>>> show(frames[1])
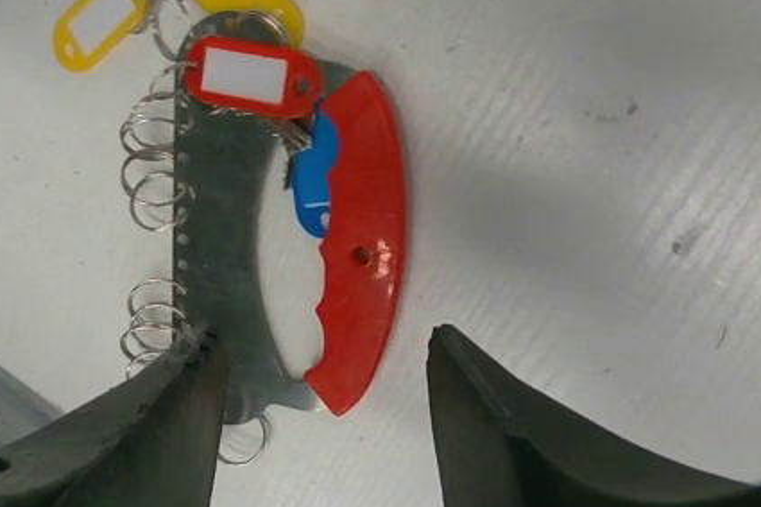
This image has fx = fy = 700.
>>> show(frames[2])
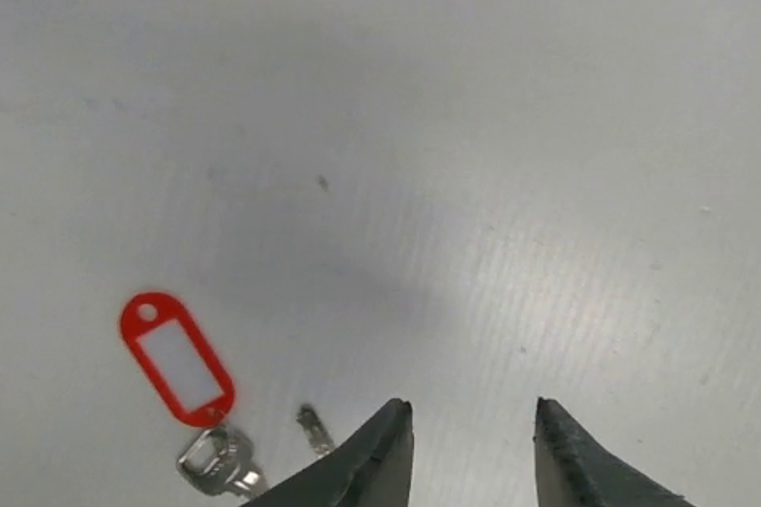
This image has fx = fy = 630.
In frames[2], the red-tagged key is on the left.
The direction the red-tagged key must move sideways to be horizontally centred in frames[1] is right.
